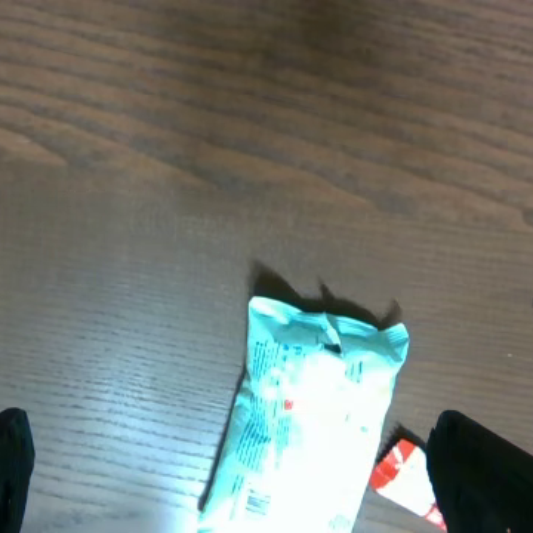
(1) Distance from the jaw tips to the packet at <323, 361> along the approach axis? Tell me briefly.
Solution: Still 11.7 centimeters.
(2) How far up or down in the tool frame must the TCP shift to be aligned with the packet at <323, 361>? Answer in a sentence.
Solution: You'd move 7.1 centimeters down.
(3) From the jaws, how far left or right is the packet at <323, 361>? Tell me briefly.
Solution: 4.7 centimeters to the right, more or less.
